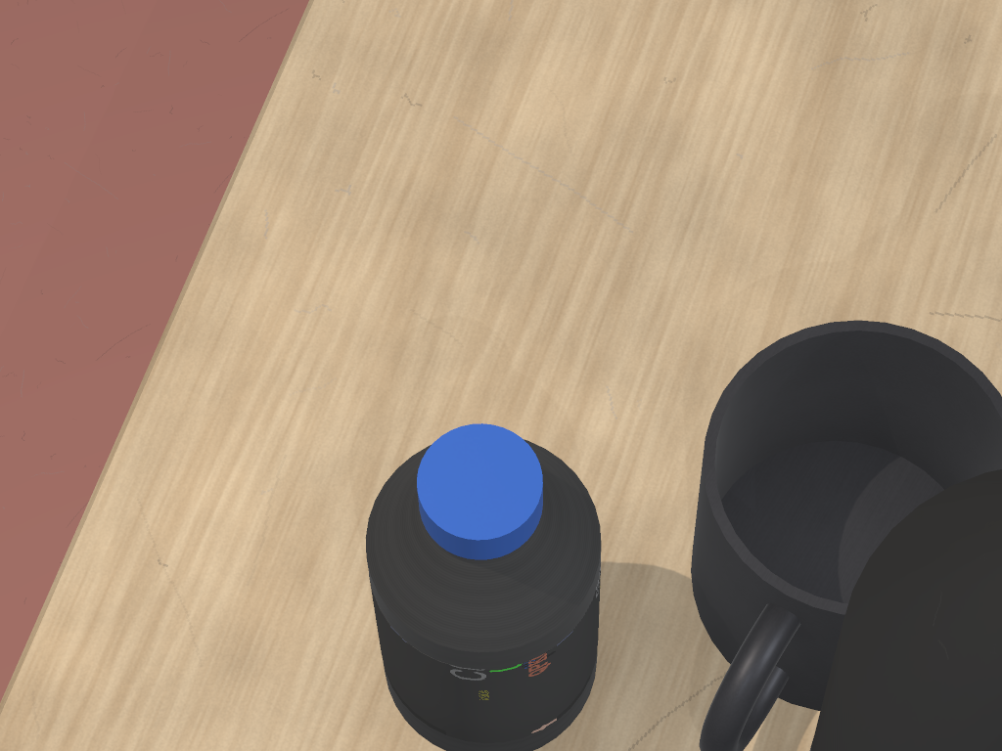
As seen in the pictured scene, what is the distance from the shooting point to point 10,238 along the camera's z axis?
168.1cm

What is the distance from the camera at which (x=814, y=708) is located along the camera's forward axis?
2.688 feet

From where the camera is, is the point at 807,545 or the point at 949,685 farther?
the point at 807,545

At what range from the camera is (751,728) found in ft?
2.600

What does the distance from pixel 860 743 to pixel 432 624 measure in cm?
18.3

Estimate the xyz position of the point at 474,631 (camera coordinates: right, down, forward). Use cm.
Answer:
(-0.7, 6.2, 73.3)

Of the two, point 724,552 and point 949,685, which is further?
point 724,552

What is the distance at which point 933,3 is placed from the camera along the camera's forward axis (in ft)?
2.997

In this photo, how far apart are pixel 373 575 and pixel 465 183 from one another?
0.182 m

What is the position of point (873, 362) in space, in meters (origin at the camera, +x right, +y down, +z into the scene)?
(0.099, -0.004, 0.800)

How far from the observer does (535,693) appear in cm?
77.4

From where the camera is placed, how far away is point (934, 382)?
0.796 m

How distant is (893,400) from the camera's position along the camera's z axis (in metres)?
0.818

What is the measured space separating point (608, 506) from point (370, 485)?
6.8cm

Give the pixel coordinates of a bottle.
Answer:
(486, 591)

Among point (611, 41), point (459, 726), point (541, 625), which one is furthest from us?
point (611, 41)

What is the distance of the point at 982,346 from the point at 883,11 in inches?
4.53

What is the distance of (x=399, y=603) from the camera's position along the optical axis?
738 mm
